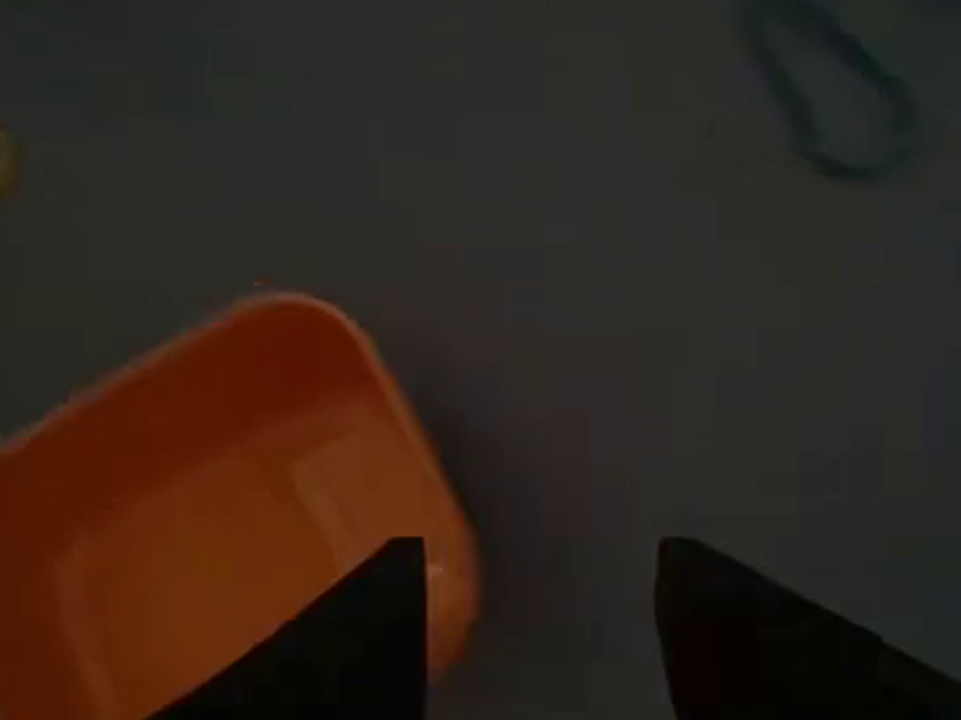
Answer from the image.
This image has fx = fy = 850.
- How far is the fingertip position from the orange basket at (145,530)? (in m)
= 0.204
